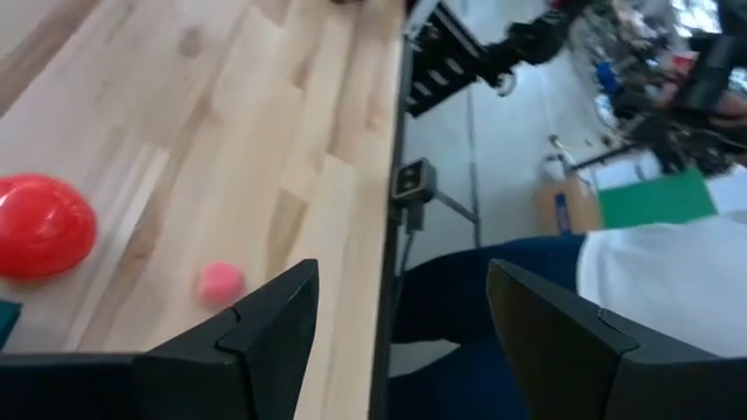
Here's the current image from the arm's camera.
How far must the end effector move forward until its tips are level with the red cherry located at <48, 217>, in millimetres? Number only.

94

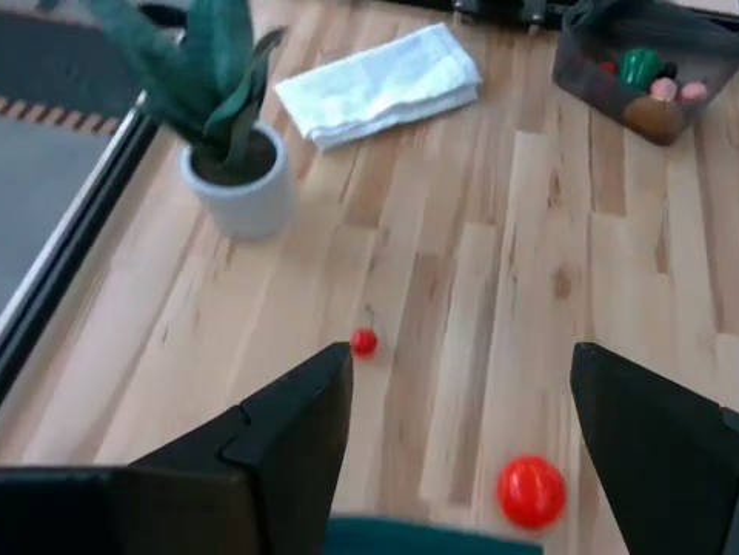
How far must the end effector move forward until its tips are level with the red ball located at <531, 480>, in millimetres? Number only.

215

